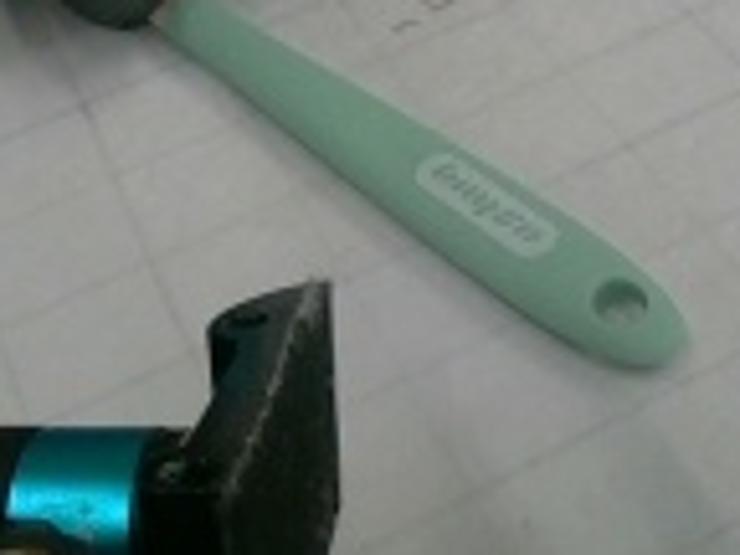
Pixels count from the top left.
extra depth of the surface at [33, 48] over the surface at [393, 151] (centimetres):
3.5
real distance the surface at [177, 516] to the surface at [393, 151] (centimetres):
10.6
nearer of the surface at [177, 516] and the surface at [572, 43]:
surface at [177, 516]
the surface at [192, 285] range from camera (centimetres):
16.4
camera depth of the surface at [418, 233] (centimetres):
16.3
